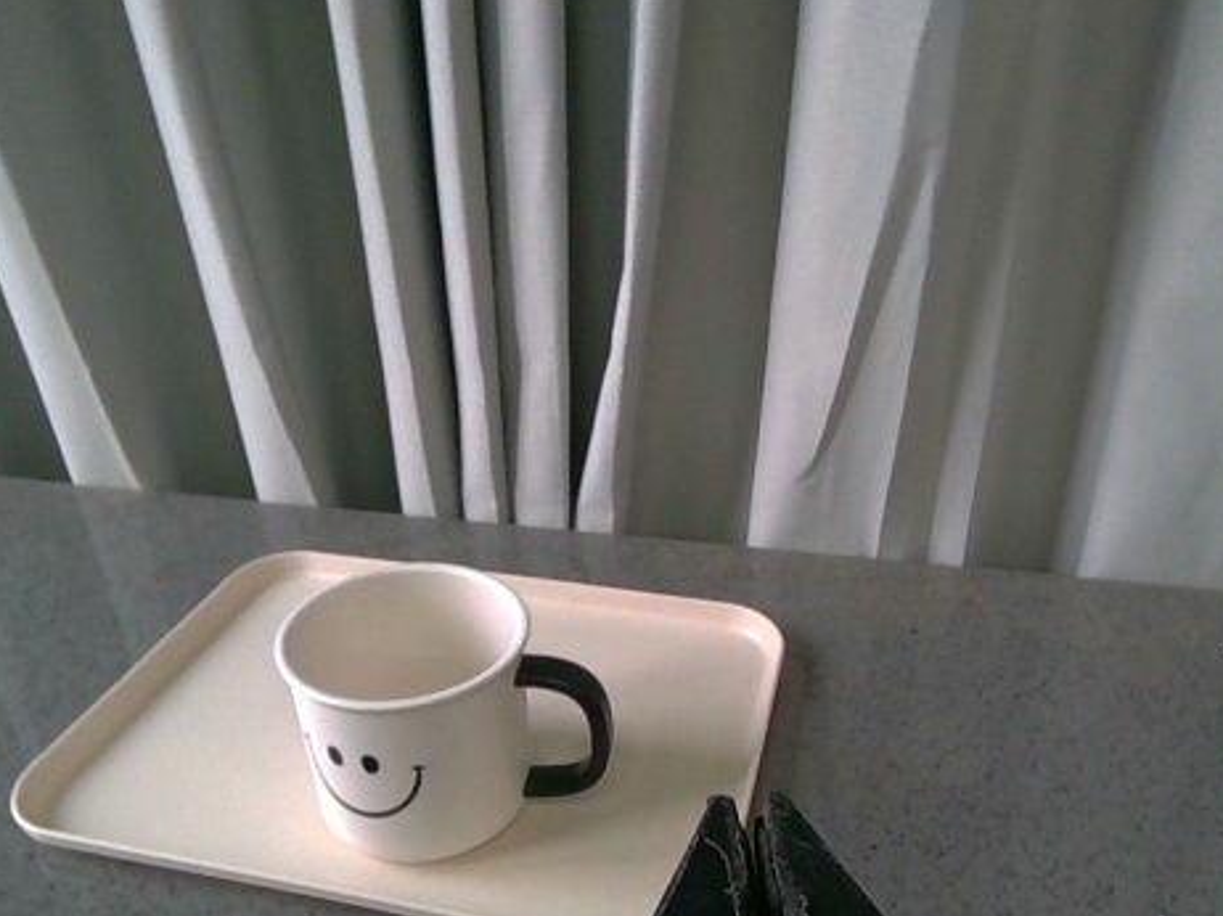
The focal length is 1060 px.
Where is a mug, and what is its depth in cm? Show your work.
Location: (403, 663)
Opposite edges: (408, 566), (489, 838)
Size in the image = √((489 − 408)² + (838 − 566)²) = 284 px
Physical size ≈ 11.4 cm
Depth = focal length × physical size / size in the image = 1060 × 11.4 / 284 = 42.5 cm
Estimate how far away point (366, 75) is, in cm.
50.1
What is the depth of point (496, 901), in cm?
39.5
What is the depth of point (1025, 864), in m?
0.414
